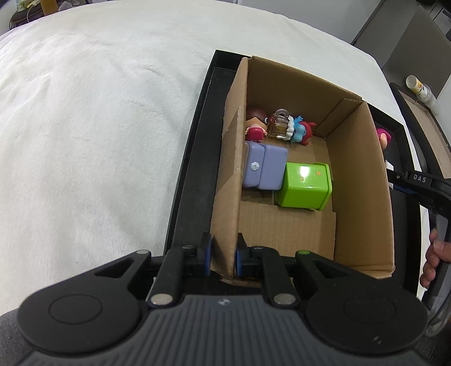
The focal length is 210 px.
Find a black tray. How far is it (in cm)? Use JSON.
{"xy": [190, 219], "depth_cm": 19.2}
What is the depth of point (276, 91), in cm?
19.3
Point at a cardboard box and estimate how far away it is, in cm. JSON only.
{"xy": [353, 231], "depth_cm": 17.6}
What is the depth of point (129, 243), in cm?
17.5
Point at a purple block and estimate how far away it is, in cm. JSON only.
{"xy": [274, 162], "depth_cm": 17.6}
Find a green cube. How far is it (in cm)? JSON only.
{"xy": [307, 183], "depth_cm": 17.7}
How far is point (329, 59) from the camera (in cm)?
35.2
